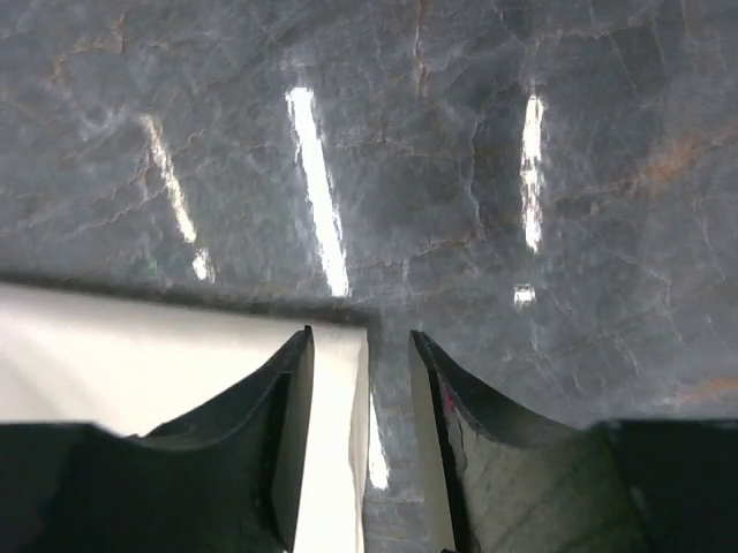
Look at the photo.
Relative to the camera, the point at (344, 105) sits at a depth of 15.6 cm.
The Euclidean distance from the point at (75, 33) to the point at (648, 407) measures 27.2 cm.
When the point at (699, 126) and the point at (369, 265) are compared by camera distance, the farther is the point at (369, 265).
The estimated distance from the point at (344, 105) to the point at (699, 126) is 11.2 cm.
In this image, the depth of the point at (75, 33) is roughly 16.3 cm.
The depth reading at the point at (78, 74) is 17.0 cm.
